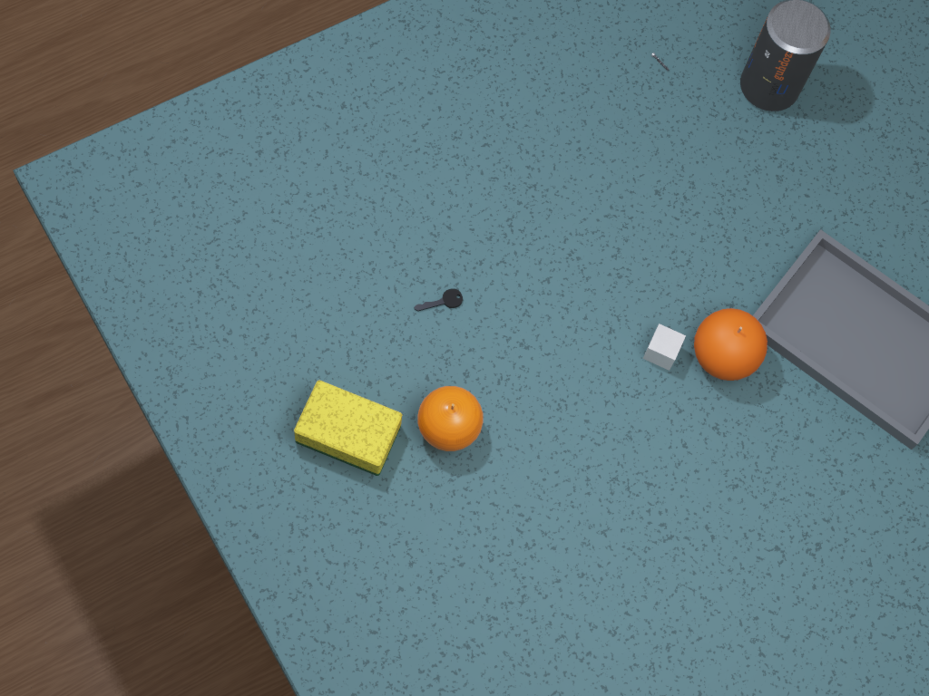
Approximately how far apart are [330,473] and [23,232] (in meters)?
1.178

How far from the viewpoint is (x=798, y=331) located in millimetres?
1555

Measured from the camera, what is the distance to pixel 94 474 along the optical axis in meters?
2.309

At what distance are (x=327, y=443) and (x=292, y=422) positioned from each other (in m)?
0.059

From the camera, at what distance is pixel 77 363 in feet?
7.780

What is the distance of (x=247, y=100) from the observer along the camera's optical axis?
161.1 cm

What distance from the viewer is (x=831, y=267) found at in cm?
158.4

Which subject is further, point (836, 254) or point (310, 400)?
point (836, 254)

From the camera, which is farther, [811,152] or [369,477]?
[811,152]

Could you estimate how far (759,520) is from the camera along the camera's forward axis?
1.481 meters

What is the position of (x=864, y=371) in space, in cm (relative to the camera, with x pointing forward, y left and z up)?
(154.4, -40.4, -2.3)

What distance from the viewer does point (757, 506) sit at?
1486 millimetres

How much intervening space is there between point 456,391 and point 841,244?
0.443 m

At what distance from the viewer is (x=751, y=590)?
145.5cm

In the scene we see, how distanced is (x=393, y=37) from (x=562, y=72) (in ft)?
0.615

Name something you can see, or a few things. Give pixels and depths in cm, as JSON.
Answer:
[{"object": "key", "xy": [445, 300], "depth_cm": 153.9}, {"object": "tray", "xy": [854, 335], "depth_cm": 155.8}]

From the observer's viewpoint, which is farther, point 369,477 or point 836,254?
point 836,254

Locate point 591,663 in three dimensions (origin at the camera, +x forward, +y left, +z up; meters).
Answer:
(1.418, -0.118, -0.294)
